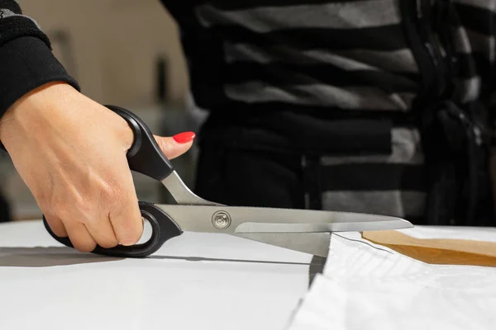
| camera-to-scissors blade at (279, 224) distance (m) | 0.525 |
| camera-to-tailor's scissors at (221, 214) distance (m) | 0.534 |
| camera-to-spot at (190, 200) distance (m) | 0.545 |
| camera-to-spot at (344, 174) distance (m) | 0.682 |
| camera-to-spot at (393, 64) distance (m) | 0.669 |
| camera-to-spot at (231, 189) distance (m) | 0.706 |
